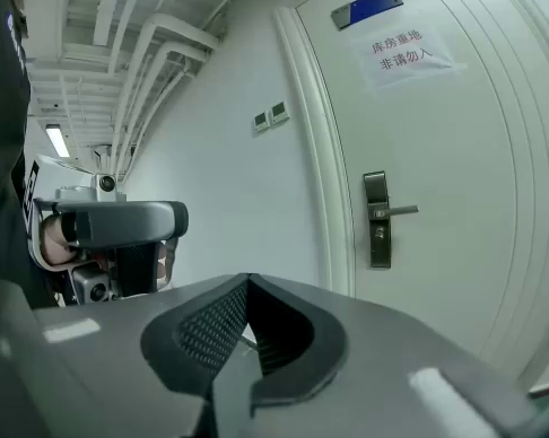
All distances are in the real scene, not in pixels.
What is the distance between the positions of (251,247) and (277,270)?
19.7 cm

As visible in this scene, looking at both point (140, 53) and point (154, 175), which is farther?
point (154, 175)

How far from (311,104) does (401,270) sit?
0.706 meters

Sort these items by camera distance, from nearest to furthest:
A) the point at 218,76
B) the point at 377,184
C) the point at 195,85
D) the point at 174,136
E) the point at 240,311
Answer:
1. the point at 240,311
2. the point at 377,184
3. the point at 218,76
4. the point at 195,85
5. the point at 174,136

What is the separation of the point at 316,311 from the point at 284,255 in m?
0.782

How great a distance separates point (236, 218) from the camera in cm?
99.9

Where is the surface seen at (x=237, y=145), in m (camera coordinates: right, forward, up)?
(-0.203, 0.881, 0.413)

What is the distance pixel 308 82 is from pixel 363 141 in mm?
328

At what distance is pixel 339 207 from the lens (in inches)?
24.80

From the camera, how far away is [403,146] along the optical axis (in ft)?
1.496

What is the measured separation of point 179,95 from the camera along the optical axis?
4.001 ft

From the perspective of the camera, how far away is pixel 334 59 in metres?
0.482

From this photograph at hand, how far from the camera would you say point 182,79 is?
3.776 ft

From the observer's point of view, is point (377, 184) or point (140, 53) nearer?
point (377, 184)

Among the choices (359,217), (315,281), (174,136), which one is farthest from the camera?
(174,136)

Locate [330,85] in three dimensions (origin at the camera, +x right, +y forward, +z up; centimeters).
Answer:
(23.2, 53.0, 50.8)

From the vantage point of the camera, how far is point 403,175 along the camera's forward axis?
18.91 inches

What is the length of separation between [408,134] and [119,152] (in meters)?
3.837

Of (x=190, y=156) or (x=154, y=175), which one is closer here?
(x=190, y=156)

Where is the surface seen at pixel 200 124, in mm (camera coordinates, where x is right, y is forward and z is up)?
(-547, 1071, 694)

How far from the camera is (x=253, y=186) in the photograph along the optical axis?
87.2 cm

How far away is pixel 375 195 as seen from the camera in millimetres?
544

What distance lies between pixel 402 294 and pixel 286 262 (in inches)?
20.07
